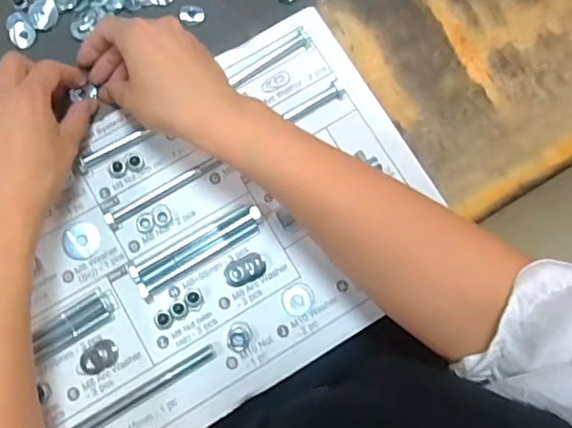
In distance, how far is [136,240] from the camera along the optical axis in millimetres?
422

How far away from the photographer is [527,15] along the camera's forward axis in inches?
19.31

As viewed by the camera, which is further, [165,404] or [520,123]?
[520,123]

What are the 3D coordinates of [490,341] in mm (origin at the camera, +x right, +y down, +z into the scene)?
(114, 71, 343)

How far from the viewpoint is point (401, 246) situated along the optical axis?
347mm

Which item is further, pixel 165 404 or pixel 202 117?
pixel 165 404

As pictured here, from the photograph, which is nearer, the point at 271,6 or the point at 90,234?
the point at 90,234

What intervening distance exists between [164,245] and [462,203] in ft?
0.778

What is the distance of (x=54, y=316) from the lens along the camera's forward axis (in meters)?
0.407

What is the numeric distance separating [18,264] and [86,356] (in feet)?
0.328

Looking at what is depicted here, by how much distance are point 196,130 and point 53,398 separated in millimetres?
220

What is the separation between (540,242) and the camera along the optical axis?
4.246 feet

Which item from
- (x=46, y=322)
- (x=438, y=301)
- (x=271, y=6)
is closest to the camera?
(x=438, y=301)

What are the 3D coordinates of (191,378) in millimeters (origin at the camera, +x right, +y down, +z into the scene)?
(-71, 119, 416)

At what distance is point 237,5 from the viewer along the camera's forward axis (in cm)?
45.8

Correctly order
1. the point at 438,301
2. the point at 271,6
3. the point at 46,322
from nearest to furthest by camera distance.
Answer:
the point at 438,301
the point at 46,322
the point at 271,6

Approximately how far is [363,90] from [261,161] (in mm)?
144

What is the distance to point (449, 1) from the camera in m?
0.480

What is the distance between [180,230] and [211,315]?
0.067m

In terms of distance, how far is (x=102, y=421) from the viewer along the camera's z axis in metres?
0.406

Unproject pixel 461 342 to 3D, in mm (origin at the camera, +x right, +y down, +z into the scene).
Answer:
(101, 74, 352)

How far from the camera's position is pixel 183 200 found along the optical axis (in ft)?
1.418

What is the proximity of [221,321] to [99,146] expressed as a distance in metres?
0.164
